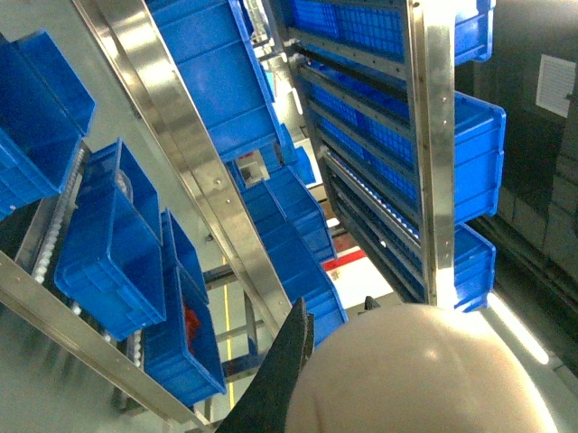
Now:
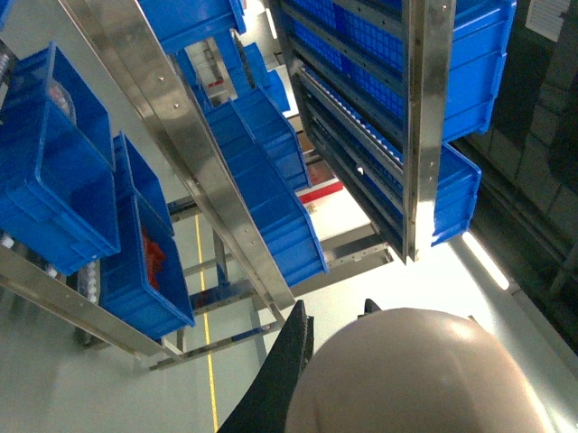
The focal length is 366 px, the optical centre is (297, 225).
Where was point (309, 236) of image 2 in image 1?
[336, 308]
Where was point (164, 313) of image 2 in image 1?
[199, 380]
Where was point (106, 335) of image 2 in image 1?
[144, 400]
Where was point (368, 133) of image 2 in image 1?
[389, 213]
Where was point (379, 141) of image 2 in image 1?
[399, 219]
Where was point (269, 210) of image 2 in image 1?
[299, 284]
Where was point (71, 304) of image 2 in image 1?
[120, 368]
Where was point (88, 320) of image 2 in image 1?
[131, 385]
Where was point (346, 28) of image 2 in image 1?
[366, 127]
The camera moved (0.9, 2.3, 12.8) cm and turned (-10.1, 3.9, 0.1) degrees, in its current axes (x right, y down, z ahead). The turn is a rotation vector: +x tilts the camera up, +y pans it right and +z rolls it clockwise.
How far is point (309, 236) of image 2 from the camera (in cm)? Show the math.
Match in image 1: (336, 308)
Lens distortion: small
Corrected for the turn = (336, 308) rotated by (10.1, -3.9, -0.1) degrees = (310, 242)
Disparity in y = 242 − 236 = 6 px, too small to triangulate
Estimated depth ≈ 117.2 cm
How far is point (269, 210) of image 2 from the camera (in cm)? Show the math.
Match in image 1: (299, 284)
Lens distortion: small
Corrected for the turn = (299, 284) rotated by (10.1, -3.9, -0.1) degrees = (274, 219)
Disparity in y = 219 − 210 = 9 px, too small to triangulate
Estimated depth ≈ 115.1 cm
